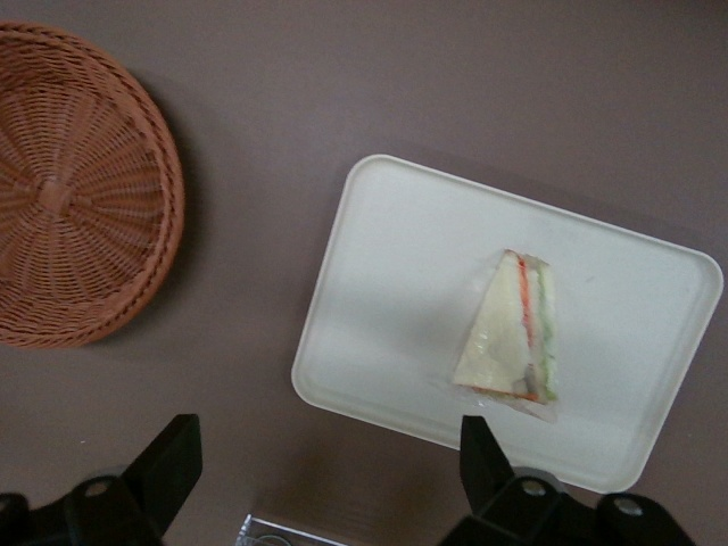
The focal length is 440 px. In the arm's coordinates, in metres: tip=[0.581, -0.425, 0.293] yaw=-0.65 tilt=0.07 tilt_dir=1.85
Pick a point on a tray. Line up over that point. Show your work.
Tray: pixel (421, 236)
Where the gripper would land: (370, 296)
Error right in the picture ≈ 0.051 m
Error up in the picture ≈ 0.060 m
Picture right, in the arm's axes = (cos(yaw), sin(yaw)) = (cos(-0.65), sin(-0.65)) = (0.796, -0.605)
Picture up, in the arm's axes = (-sin(yaw), cos(yaw)) = (0.605, 0.796)
Move = error right × picture right + error up × picture up = 0.051 × (0.796, -0.605) + 0.060 × (0.605, 0.796) = (0.077, 0.017) m
Goal = tip + move = (0.581, -0.425) + (0.077, 0.017) = (0.658, -0.408) m
Length of the move = √(0.077² + 0.017²) = 0.079 m
Lined up already (within 0.02 m)? 0.079 ≥ 0.02, so no
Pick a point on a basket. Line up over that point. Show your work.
Basket: pixel (92, 192)
Where the gripper would land: (370, 296)
Error right in the picture ≈ -0.277 m
Error up in the picture ≈ 0.108 m
Picture right, in the arm's axes = (cos(yaw), sin(yaw)) = (cos(-0.65), sin(-0.65)) = (0.796, -0.605)
Picture up, in the arm's axes = (-sin(yaw), cos(yaw)) = (0.605, 0.796)
Move = error right × picture right + error up × picture up = -0.277 × (0.796, -0.605) + 0.108 × (0.605, 0.796) = (-0.155, 0.254) m
Goal = tip + move = (0.581, -0.425) + (-0.155, 0.254) = (0.426, -0.171) m
Length of the move = √((-0.155)² + 0.254²) = 0.298 m
Lined up already (within 0.02 m)? 0.298 ≥ 0.02, so no
